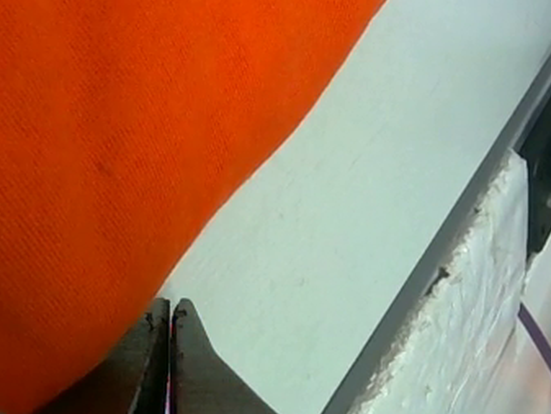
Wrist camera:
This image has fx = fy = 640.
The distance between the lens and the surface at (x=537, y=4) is 12.8 in.
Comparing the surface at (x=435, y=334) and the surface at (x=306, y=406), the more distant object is the surface at (x=435, y=334).
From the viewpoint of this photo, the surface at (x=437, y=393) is 11.9 in away.
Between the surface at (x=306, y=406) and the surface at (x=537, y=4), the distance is 9.0 in.
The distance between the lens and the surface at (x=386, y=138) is 8.9 in.
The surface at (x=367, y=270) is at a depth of 9.2 in.
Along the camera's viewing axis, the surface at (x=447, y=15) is 9.6 in out.
